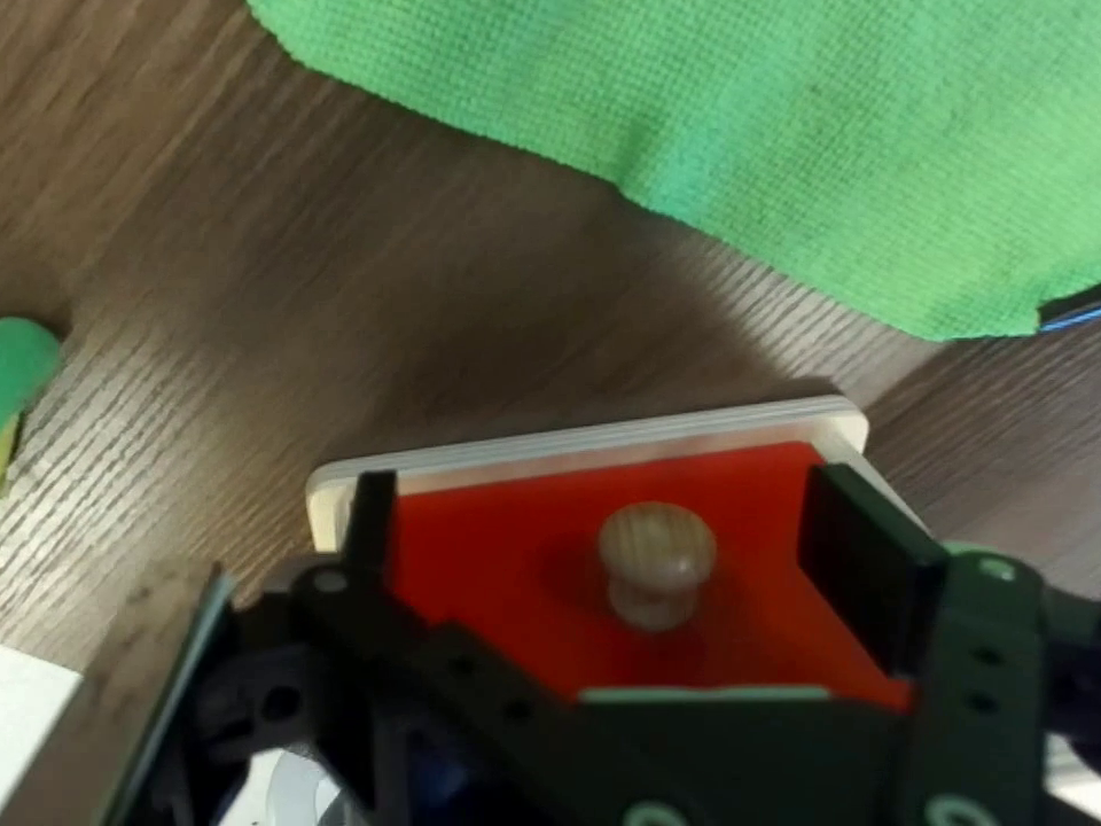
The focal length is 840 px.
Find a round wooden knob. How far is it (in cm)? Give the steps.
Pixel: (656, 540)
Opposite edges: (657, 503), (657, 631)
Span in pixels = 631 − 503 = 128 px
Physical span ≈ 2.5 cm
Distance = focal length × physical span ÷ span in pixels = 840 × 2.5 ÷ 128 = 16.4 cm
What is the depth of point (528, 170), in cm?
17.8
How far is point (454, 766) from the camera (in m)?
0.084
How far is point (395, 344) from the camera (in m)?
0.199
